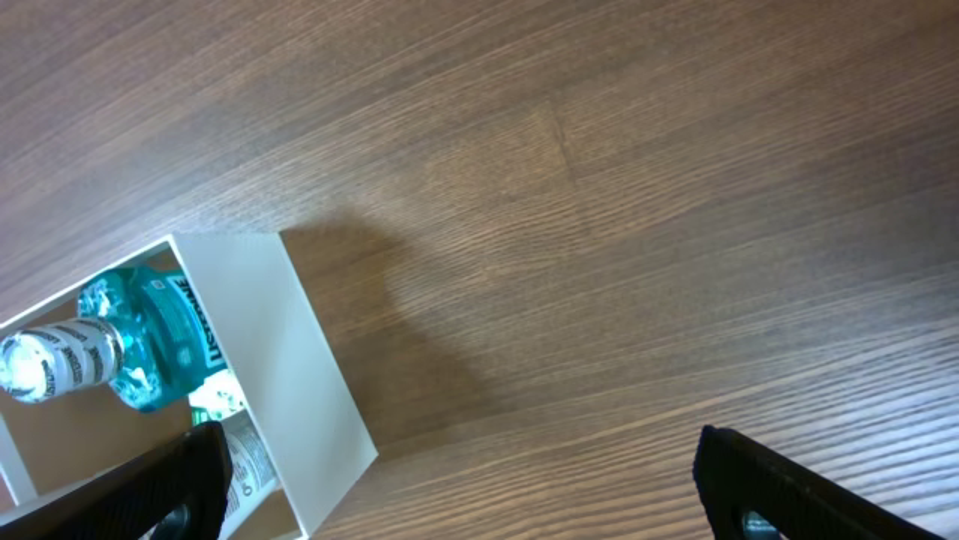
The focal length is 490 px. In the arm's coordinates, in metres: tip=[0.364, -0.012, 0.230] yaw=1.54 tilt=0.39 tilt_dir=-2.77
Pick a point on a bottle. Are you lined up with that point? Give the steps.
Bottle: at (138, 345)
Spot straight below the gripper: (533, 295)
Error right in the picture ≈ -0.184 m
Error up in the picture ≈ -0.014 m
Picture right, in the arm's axes = (cos(yaw), sin(yaw)) = (cos(1.54), sin(1.54)) = (0.031, 1.000)
Picture up, in the arm's axes = (-sin(yaw), cos(yaw)) = (-1.000, 0.031)
Move = error right × picture right + error up × picture up = -0.184 × (0.031, 1.000) + (-0.014) × (-1.000, 0.031) = (0.008, -0.184) m
Goal = tip + move = (0.364, -0.012) + (0.008, -0.184) = (0.372, -0.196) m
Length of the move = √(0.008² + (-0.184)²) = 0.184 m
Lined up (within 0.02 m)? 0.184 ≥ 0.02, so no
